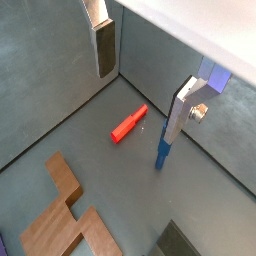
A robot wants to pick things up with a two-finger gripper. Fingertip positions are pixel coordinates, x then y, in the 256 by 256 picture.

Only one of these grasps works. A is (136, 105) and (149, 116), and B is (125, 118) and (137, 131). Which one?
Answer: B

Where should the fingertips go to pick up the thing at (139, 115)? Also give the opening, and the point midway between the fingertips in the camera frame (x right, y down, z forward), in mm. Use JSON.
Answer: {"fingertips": [[121, 118], [140, 130]], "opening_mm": 50, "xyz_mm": [14, -8, 359]}

